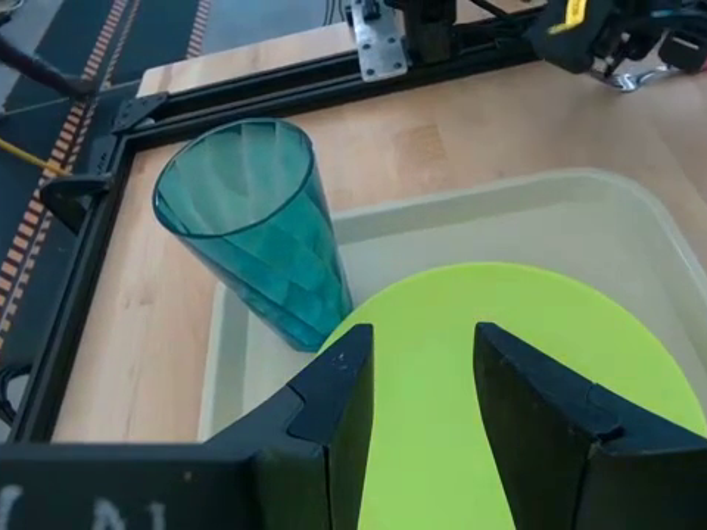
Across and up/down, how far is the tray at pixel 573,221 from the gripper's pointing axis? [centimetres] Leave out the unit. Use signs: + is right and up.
[14.2, -3.8]
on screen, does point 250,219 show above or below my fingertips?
above
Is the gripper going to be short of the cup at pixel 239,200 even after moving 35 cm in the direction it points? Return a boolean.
false
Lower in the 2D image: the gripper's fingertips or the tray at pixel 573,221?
the gripper's fingertips
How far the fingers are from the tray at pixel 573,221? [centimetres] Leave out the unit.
31.2
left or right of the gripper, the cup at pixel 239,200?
left
